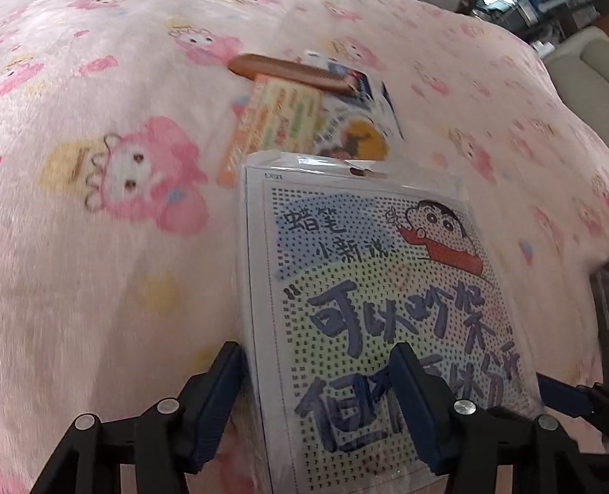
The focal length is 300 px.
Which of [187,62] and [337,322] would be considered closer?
[337,322]

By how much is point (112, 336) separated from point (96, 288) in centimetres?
2.2

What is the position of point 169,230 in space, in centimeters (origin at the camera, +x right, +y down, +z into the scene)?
(-6.3, -0.8, 13.2)

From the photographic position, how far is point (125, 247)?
117 millimetres

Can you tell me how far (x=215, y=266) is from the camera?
0.133 m

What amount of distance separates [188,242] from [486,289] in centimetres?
16.4

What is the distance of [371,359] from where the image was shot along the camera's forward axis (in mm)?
114

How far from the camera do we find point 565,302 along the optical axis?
22.8 cm

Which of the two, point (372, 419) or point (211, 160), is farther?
point (211, 160)

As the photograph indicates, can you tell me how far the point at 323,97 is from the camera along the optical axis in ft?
0.733

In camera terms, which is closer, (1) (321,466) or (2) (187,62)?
(1) (321,466)

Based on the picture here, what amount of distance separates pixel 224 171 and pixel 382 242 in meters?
0.095

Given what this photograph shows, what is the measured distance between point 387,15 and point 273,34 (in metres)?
0.490

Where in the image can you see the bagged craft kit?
(380, 324)

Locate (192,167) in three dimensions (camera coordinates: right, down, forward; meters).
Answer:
(-0.062, -0.045, 0.155)

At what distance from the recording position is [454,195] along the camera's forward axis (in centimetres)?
19.5

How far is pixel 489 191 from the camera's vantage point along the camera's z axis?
27.5cm

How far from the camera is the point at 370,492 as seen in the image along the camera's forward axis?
86mm
